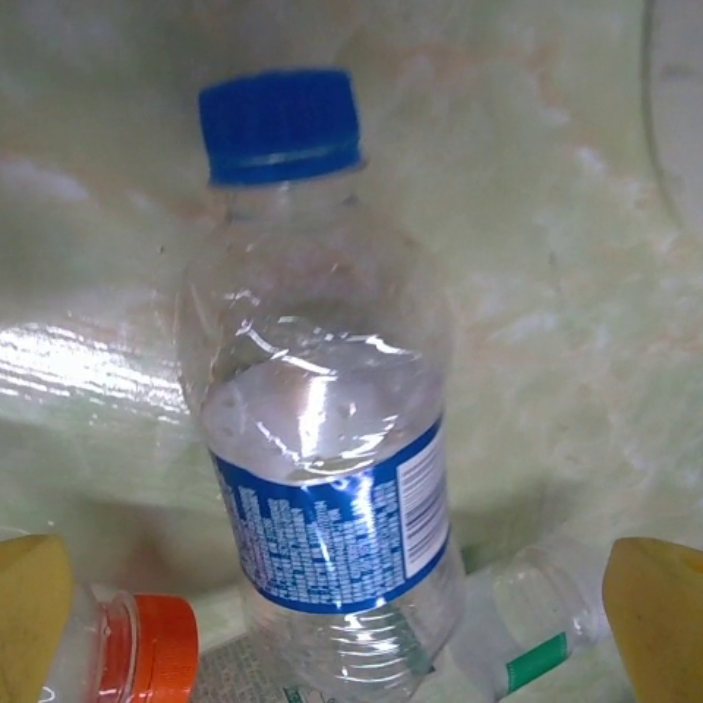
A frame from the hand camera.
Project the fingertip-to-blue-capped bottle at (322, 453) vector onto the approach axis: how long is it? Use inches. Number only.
0.8
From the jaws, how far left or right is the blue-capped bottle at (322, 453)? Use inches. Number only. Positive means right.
-0.1
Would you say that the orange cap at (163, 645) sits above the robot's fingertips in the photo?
no
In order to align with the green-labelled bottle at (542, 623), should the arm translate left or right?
right
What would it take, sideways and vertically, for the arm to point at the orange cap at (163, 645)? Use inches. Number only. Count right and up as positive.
-1.8, -2.6
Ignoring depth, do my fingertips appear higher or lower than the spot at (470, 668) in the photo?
higher
